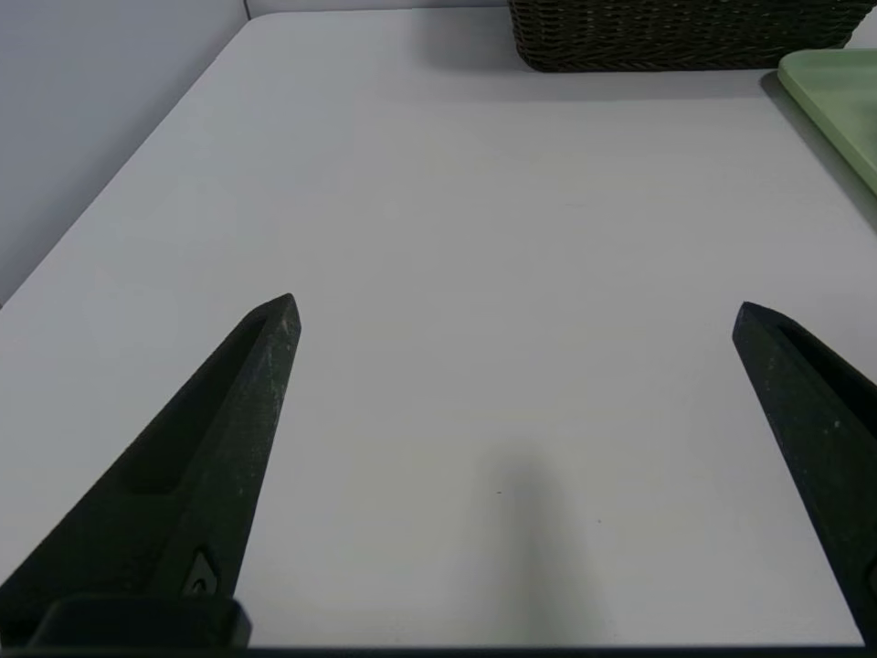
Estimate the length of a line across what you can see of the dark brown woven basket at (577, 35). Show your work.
True span ≈ 23.8 cm
Opposite edges: (514, 35), (850, 35)
Span in pixels = 850 - 514 = 336 px
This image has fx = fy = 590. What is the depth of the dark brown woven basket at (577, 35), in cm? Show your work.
Depth = focal length × true span / span in pixels = 590 × 23.8 / 336 = 41.8 cm
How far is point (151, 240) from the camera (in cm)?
30.2
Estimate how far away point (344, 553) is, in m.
0.181
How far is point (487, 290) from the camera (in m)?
0.267
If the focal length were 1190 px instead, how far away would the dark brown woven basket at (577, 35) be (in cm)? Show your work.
Depth = focal length × true span / span in pixels = 1190 × 23.8 / 336 = 84.3 cm
